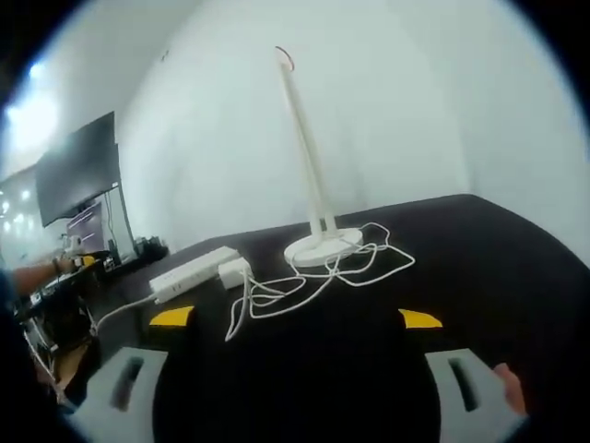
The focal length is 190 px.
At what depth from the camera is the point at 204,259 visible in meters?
0.385

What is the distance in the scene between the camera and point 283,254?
39.3 centimetres

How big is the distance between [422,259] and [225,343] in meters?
0.243

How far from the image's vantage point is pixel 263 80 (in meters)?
0.629

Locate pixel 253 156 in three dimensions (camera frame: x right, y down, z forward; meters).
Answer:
(-0.173, -0.272, 0.744)

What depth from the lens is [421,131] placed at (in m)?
0.455

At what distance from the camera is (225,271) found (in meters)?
0.284

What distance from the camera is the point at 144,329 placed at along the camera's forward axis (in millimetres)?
185

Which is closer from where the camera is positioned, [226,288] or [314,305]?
[314,305]

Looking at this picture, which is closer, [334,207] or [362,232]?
[362,232]

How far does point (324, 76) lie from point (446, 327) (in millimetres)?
731

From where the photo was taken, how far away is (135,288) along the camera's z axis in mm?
382

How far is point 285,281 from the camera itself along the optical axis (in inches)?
10.43

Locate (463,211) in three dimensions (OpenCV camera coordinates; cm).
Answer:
(36.1, -2.6, 30.8)

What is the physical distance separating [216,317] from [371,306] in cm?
17.9

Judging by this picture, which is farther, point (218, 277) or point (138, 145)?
point (138, 145)

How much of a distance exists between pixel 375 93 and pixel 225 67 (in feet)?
2.383
